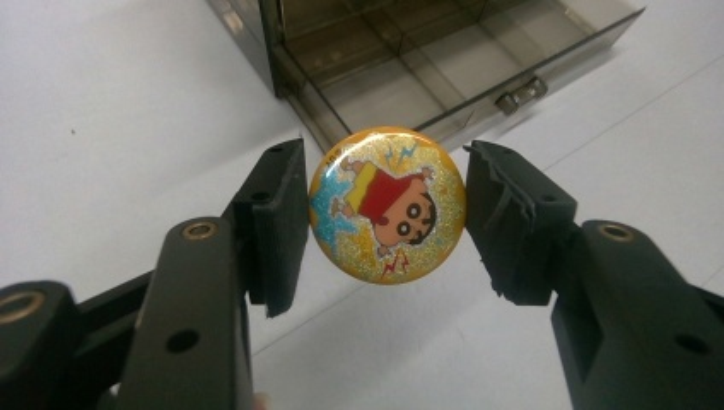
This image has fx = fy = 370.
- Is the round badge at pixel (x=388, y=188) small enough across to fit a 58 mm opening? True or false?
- True
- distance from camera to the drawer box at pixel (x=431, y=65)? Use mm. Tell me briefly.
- Somewhere near 237 mm.
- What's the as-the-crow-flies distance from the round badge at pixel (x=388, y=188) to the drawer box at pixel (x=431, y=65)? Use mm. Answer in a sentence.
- I get 169 mm.
